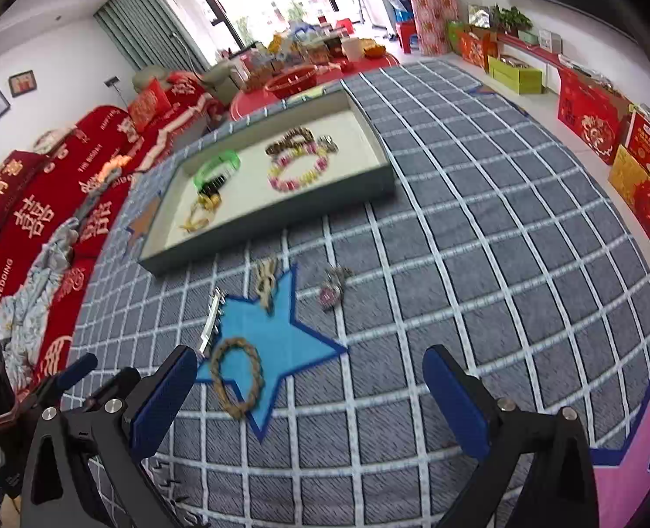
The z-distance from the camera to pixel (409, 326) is 165 millimetres.
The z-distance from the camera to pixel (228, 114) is 2169 millimetres.
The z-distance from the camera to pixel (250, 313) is 211 millimetres.
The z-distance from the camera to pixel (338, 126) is 322 millimetres.
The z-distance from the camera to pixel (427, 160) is 239 millimetres.
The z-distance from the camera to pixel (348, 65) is 755 millimetres.
